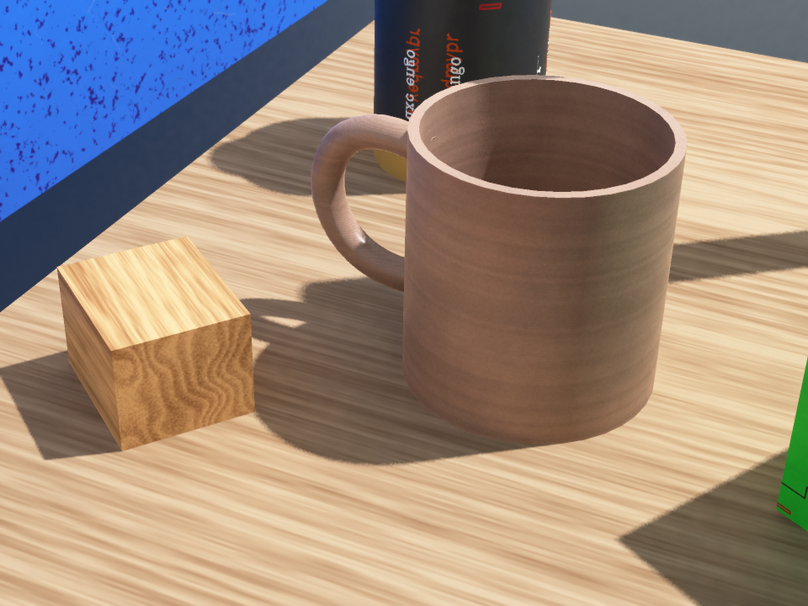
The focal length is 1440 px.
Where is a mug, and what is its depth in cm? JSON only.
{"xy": [519, 265], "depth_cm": 36.2}
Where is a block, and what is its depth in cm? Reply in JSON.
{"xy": [157, 341], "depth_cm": 37.3}
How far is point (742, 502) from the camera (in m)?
0.372
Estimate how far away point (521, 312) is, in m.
0.369
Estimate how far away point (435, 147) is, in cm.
40.3
